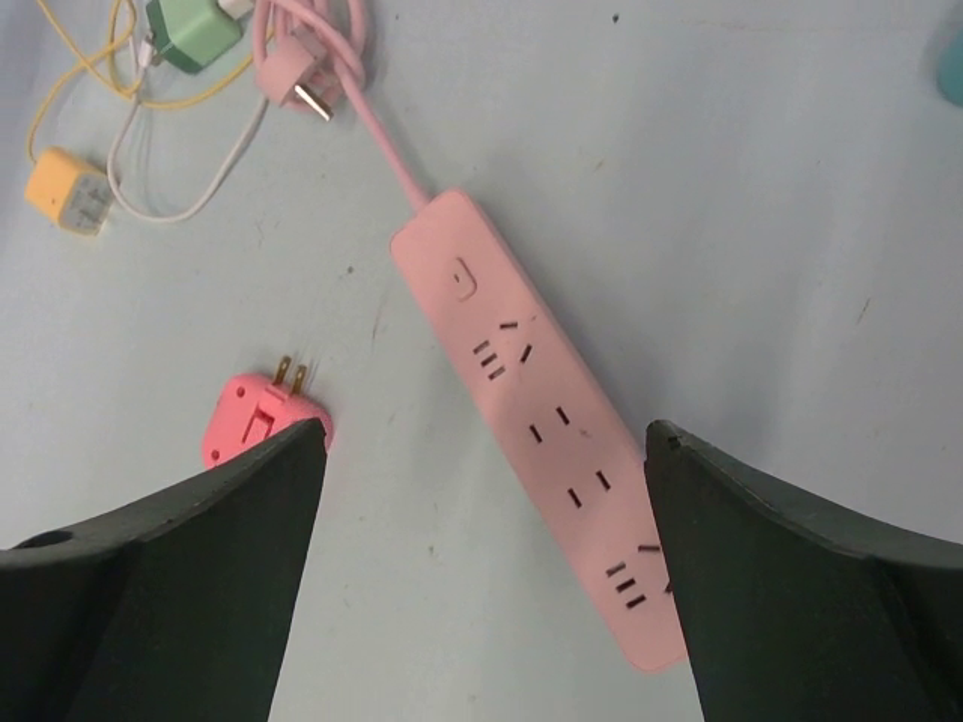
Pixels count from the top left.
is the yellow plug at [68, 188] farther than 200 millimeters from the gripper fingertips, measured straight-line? Yes
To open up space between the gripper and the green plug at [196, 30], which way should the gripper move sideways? right
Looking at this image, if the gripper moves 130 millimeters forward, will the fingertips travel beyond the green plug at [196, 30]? No
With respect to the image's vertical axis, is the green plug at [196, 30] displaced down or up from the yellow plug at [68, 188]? up
